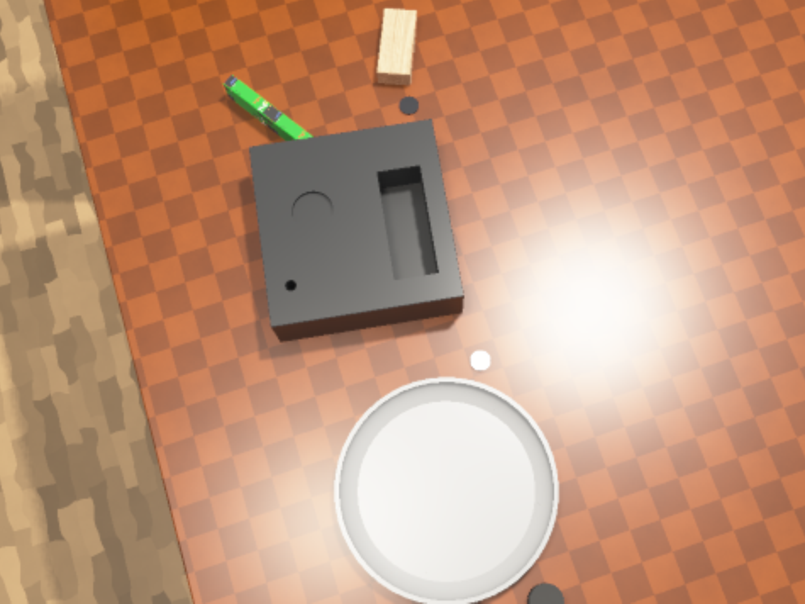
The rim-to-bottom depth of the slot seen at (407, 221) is 0.042 meters.
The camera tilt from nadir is 16°.
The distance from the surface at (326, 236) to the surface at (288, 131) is 0.128 meters.
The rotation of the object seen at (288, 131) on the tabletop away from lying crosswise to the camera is 40°.
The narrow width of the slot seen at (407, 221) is 0.041 meters.
